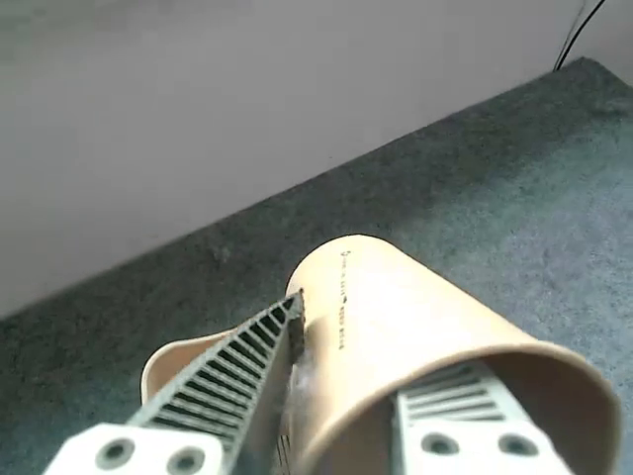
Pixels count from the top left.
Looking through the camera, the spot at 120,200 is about 395 millimetres away.
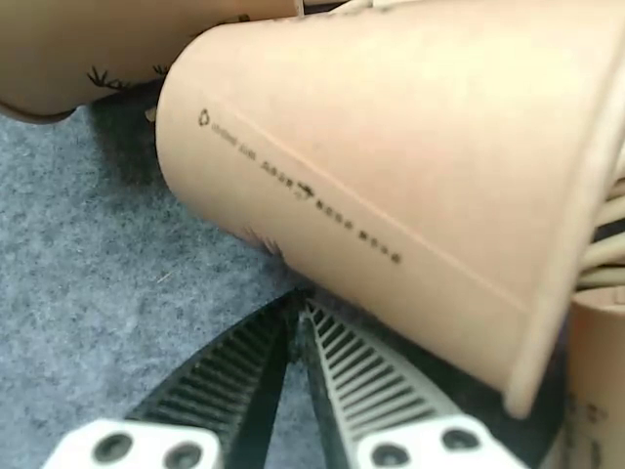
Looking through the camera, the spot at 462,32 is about 69 millimetres away.
